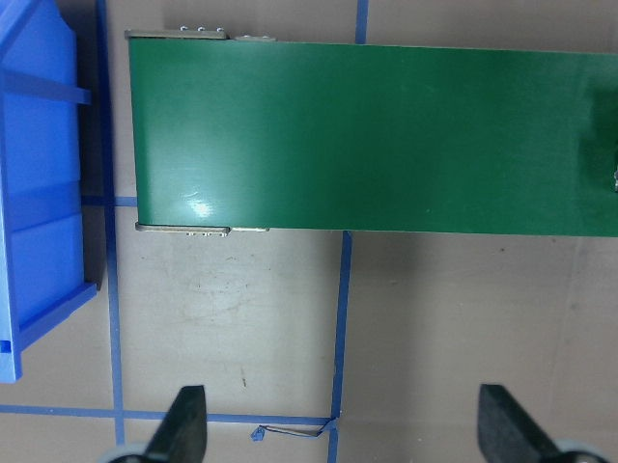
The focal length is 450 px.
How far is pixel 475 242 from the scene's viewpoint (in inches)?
18.09

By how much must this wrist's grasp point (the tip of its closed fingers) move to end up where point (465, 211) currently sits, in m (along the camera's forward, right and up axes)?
(0.221, 0.119, 0.076)

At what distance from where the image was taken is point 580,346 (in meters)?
0.485

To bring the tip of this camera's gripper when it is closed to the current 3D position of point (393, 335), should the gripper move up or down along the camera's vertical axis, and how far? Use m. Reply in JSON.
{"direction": "down", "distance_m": 0.052}

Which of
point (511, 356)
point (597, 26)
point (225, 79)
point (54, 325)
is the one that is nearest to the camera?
point (225, 79)

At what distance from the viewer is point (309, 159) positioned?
373 mm

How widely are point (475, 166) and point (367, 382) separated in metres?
0.260

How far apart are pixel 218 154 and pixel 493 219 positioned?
0.239 m

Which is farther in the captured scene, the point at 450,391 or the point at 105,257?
the point at 450,391

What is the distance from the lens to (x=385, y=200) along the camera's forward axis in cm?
38.0

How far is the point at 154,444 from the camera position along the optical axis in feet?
0.365

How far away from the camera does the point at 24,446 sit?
50.3cm

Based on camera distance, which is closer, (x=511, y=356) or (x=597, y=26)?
(x=597, y=26)

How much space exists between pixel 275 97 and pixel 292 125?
0.084 feet

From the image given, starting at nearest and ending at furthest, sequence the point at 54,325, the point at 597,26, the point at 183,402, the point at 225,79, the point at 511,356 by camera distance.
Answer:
the point at 183,402, the point at 225,79, the point at 54,325, the point at 597,26, the point at 511,356

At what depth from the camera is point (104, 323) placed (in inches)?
18.66

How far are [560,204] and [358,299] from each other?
8.20 inches

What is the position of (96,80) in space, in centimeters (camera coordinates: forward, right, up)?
(42.3, -20.4, 14.5)

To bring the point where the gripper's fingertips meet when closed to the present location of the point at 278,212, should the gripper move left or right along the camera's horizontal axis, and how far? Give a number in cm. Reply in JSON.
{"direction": "left", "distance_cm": 4.0}

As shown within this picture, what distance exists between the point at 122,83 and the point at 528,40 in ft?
1.264

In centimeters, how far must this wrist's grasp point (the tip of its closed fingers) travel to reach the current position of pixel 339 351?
33.1

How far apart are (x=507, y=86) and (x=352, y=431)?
38.7 cm

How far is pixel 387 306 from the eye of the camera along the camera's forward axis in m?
0.473

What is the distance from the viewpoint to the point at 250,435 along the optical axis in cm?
50.3

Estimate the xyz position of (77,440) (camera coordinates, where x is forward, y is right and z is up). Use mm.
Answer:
(502, -263, -233)

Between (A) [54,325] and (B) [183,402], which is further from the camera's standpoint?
(A) [54,325]

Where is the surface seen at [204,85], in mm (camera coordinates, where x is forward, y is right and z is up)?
(360, -86, 119)
